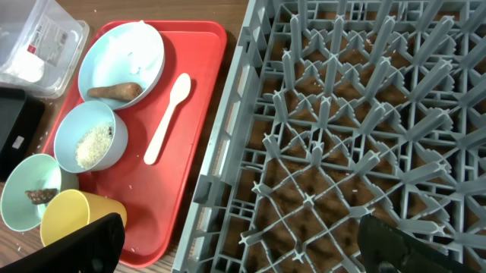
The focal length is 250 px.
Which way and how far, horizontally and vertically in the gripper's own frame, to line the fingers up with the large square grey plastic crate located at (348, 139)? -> It's 136 mm right and 63 mm down.
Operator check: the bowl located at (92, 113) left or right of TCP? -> left
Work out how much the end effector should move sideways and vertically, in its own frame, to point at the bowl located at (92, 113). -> Go 255 mm left and 67 mm down.
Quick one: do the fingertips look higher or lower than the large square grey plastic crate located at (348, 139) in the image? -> The fingertips are lower in the image.
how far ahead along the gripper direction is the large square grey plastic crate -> Roughly 214 mm.
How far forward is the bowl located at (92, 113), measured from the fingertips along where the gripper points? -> Around 322 mm to go.
